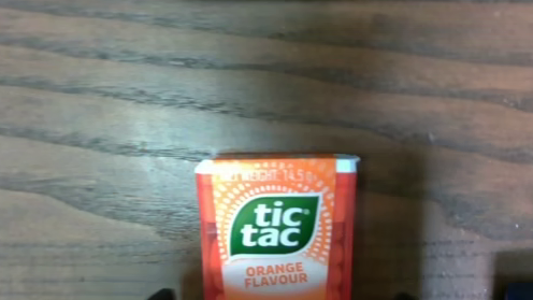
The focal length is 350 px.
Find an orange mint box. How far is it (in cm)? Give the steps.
Pixel: (276, 199)
Opposite edges: (203, 266), (350, 266)
Size in pixels = 350 − 203 = 147 px
Actual size ≈ 3.6 cm
Depth = focal length × actual size ÷ size in pixels = 350 × 3.6 ÷ 147 = 8.6 cm
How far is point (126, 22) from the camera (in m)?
0.092
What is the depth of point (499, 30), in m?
0.090
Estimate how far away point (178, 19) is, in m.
0.091
